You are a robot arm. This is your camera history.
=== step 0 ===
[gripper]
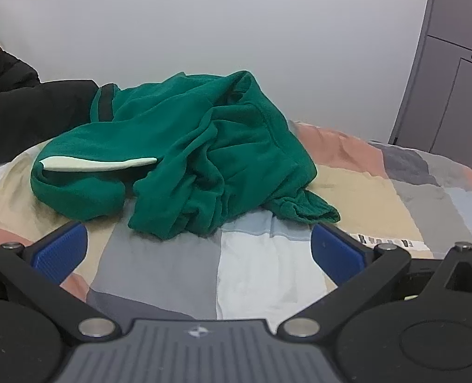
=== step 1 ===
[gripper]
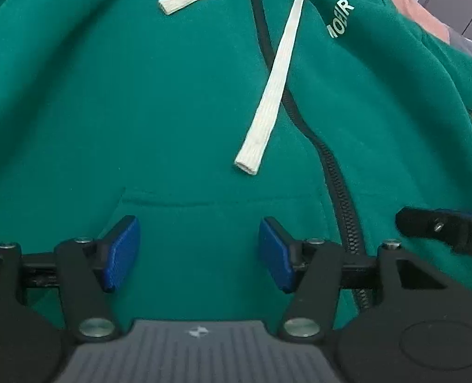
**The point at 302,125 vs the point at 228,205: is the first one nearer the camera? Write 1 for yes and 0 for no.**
0

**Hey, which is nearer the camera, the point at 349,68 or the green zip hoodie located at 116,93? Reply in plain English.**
Looking at the point at 349,68 and the green zip hoodie located at 116,93, the camera sits closer to the green zip hoodie located at 116,93.

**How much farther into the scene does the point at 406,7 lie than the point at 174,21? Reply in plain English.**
The depth of the point at 406,7 exceeds that of the point at 174,21 by 255 mm.

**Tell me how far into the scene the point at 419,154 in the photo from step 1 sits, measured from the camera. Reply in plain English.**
The image puts the point at 419,154 in the photo from step 1 at a depth of 273 mm.

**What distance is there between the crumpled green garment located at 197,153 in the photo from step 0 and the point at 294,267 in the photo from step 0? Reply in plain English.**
Measured in 3D, the distance from the crumpled green garment located at 197,153 in the photo from step 0 to the point at 294,267 in the photo from step 0 is 242 mm.

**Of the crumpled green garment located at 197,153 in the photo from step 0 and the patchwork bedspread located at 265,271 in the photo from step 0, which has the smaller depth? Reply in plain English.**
The nearer to the camera, of the crumpled green garment located at 197,153 in the photo from step 0 and the patchwork bedspread located at 265,271 in the photo from step 0, is the patchwork bedspread.

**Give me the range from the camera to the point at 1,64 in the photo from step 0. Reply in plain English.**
The point at 1,64 in the photo from step 0 sits 715 mm from the camera.

